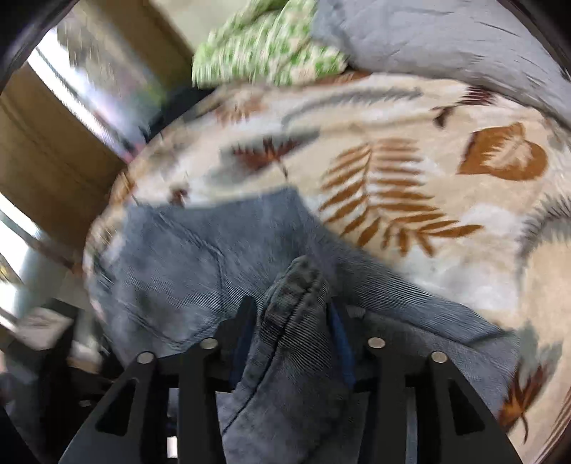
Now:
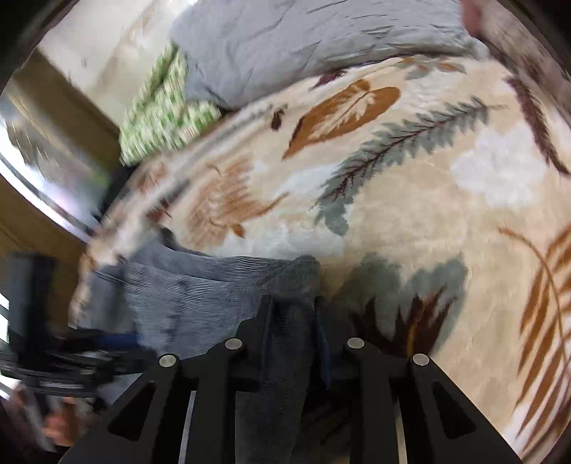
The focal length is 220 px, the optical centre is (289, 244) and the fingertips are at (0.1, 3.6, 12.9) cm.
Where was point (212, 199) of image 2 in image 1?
[369, 178]
